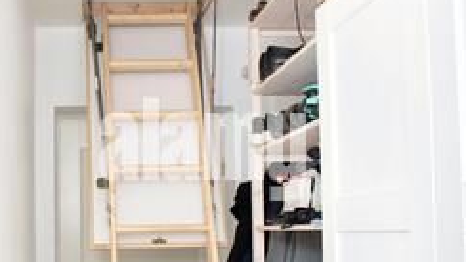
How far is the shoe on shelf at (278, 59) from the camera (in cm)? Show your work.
Endpoints: (261, 80), (301, 45)
True size: about 20.6 cm
Apparent size = sqrt((301 - 261)^2 + (80 - 45)^2) = 53 px
Focal length: about 770 px
Distance = focal length * true size / apparent size = 770 * 20.6 / 53 = 299.3 cm
